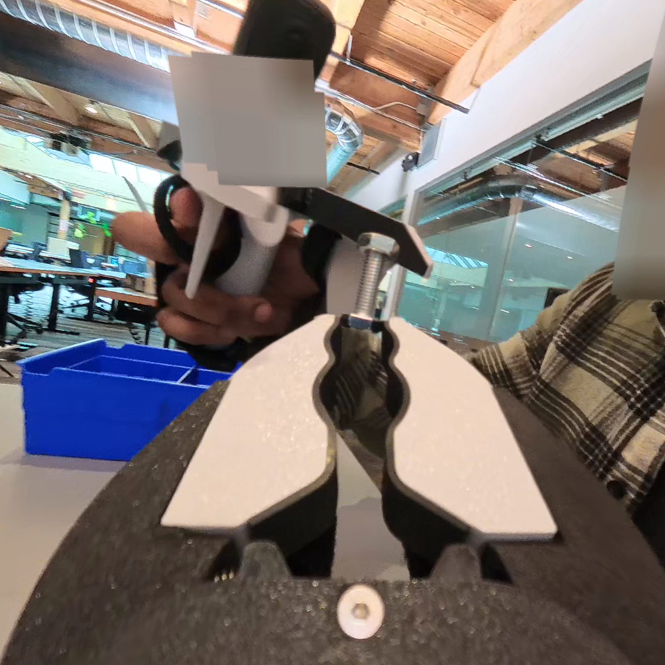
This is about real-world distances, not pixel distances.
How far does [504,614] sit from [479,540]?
0.01 meters

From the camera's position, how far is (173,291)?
21.6cm

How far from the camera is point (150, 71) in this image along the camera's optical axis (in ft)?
12.47

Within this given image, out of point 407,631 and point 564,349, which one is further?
point 564,349

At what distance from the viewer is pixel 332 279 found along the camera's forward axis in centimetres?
20.0

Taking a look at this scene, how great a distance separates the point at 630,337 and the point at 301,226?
0.854 feet

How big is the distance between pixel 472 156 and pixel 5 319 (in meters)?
4.37

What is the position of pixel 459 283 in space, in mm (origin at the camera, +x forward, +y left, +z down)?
(4171, -1456, -537)

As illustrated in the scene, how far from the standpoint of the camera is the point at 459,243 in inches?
168.29

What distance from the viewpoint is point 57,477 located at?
1.346 ft

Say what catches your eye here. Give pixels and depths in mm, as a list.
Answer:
- nut (376,244): 131 mm
- bolt (367,283): 132 mm

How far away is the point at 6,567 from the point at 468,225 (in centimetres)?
450.8

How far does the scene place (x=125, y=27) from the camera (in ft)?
10.84

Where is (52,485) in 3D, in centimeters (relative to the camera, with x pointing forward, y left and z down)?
(39.5, 26.8, 15.1)

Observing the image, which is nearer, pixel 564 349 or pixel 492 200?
pixel 564 349

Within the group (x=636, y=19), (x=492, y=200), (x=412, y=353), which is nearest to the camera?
(x=412, y=353)

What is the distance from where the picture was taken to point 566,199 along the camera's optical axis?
370.4 centimetres

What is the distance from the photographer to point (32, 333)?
14.375ft
